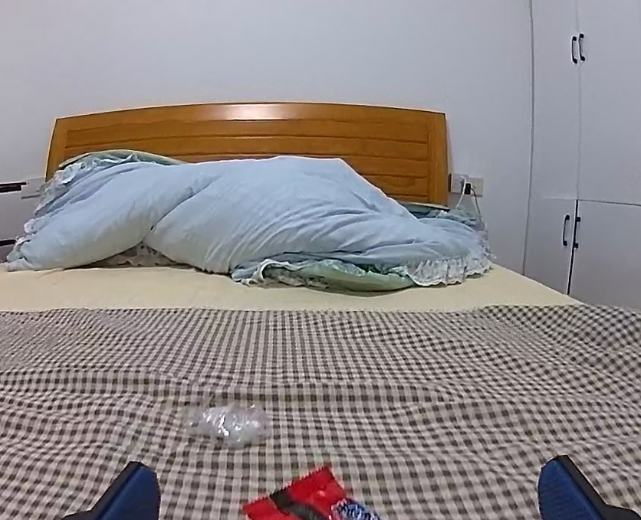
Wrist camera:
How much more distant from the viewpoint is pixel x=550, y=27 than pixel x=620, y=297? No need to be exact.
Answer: 0.4 meters
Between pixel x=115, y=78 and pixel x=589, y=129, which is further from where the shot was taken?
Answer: Pixel x=115, y=78
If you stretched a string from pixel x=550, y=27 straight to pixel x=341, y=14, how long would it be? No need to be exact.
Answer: 0.9 meters
